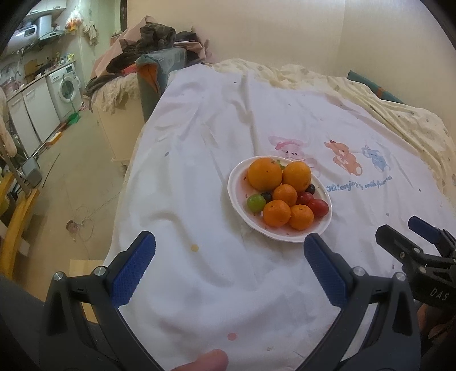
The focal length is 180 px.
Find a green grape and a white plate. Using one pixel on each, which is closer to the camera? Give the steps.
Green grape: pixel (255, 202), depth ≈ 27.6 cm
White plate: pixel (239, 188), depth ≈ 31.1 cm
Depths: 27.6 < 31.1
Answer: green grape
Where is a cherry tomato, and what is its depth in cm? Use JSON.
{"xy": [319, 206], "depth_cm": 27.0}
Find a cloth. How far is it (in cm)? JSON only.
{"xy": [221, 285], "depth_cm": 19.3}
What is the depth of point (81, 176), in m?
0.934
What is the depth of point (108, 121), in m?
0.667
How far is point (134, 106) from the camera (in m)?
0.631
